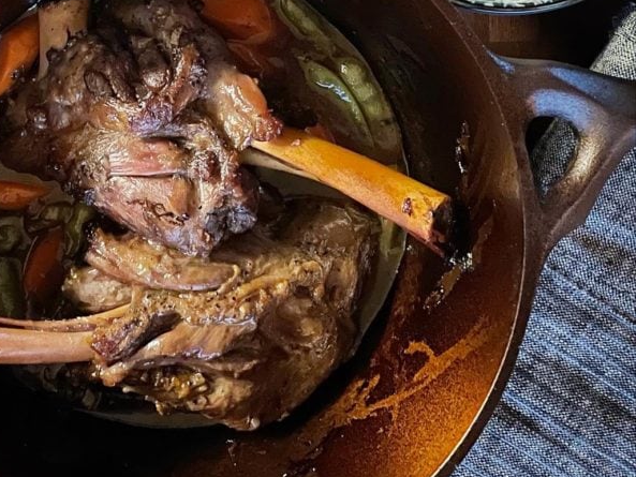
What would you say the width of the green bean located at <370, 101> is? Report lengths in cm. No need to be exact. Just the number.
1
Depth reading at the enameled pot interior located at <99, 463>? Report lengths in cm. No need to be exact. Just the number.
62
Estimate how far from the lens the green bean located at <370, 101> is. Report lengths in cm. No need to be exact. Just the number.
64
